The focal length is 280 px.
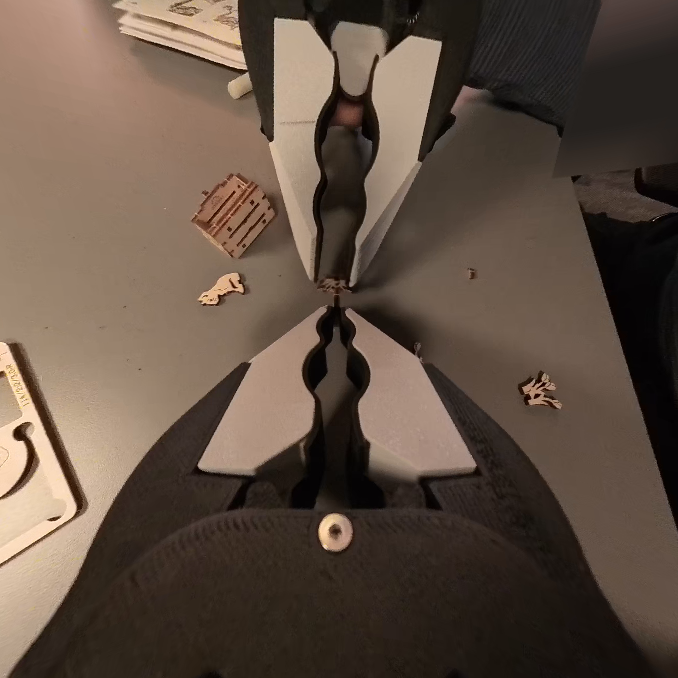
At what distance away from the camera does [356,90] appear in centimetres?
13.9

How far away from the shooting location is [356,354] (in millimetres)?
102

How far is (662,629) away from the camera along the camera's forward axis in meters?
0.13

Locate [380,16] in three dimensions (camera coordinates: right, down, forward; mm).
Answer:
(17, -131, 116)

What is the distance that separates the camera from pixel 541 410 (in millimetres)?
157

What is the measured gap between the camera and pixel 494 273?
18.3cm

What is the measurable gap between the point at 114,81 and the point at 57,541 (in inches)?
11.04

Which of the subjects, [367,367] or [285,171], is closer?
[367,367]

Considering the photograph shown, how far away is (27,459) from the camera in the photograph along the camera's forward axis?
122 millimetres

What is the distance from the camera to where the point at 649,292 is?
0.26m

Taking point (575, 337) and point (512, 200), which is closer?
point (575, 337)

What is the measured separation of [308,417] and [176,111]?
239 millimetres

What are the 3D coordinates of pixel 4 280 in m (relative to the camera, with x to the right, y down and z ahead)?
(-0.174, -0.030, 0.148)

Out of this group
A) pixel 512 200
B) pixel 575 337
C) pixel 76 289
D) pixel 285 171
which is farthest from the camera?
pixel 512 200

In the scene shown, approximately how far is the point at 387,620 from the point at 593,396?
18.4 cm

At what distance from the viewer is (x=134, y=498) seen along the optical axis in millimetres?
58

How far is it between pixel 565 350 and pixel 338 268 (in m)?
0.14

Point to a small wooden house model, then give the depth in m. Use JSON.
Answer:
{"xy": [233, 216], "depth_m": 0.142}

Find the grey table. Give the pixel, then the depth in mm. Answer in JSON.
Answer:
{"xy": [110, 183], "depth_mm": 174}
